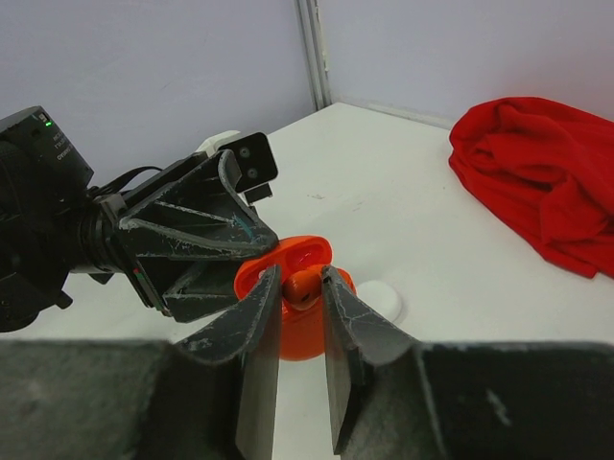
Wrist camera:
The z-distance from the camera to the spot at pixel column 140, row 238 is 18.3 cm.
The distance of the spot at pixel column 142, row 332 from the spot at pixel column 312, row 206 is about 26.5 cm.
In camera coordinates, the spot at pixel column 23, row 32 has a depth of 52.2 cm.
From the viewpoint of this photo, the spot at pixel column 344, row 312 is 9.6 cm away.
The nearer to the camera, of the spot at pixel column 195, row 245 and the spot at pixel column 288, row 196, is the spot at pixel column 195, row 245.
